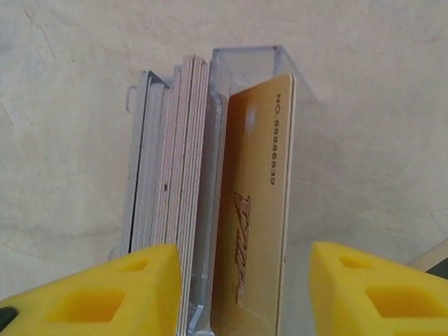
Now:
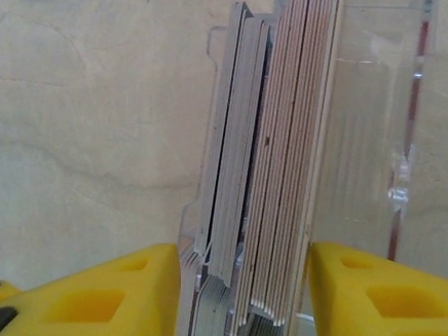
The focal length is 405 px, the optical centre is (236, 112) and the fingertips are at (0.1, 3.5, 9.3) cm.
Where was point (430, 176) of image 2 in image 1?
[321, 204]
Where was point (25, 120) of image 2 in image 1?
out of view
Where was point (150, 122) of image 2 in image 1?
[78, 173]
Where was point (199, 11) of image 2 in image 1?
[121, 70]
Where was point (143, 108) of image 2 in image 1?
[71, 160]
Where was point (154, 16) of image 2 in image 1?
[79, 75]
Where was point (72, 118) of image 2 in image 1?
[0, 174]
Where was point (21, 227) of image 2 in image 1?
out of view
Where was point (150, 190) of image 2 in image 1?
[79, 238]
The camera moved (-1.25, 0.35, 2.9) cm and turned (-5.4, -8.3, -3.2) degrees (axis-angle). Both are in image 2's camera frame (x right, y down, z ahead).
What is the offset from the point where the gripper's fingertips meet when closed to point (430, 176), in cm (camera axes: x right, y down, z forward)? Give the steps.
Match in image 1: (321, 204)
Lens distortion: small
With the camera's turn undone = (321, 204) rotated by (5.4, 8.3, 3.2) degrees = (378, 174)
Shift in x = 378 - 430 = -52 px
Pixels from centre = 378 - 236 = 142 px
Depth = (focal length * move right - pixels from centre * move ahead) / shift = (405 * (-1.25) - 142 * 2.9) / (-52) = (-506.25 - 411.8) / (-52) = -918.05 / (-52) = 17.7 cm
Right of the camera = (x - centre x) * depth / focal length = (430 - 236) * 17.7 / 405 = 8.5 cm
Down from the camera = (y - centre y) * depth / focal length = (176 - 112) * 17.7 / 405 = 2.8 cm
From the fingertips = (right, down, depth) - fingertips = (8.5, 2.8, 17.7) - (0.1, 3.5, 9.3) = (8.4, -0.7, 8.4) cm
Between the fingers? no
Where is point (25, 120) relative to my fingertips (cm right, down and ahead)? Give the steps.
Match in image 1: out of view, so can't triangulate
Depth ≈ 28.9 cm
Right of the camera = (x - centre x) * depth / focal length = (25 - 236) * 28.9 / 405 = -15.1 cm
Down from the camera = (y - centre y) * depth / focal length = (120 - 112) * 28.9 / 405 = 0.6 cm
From the fingertips = (right, down, depth) - fingertips = (-15.1, 0.6, 28.9) - (0.1, 3.5, 9.3) = (-15.2, -2.9, 19.6) cm
Between the fingers? no
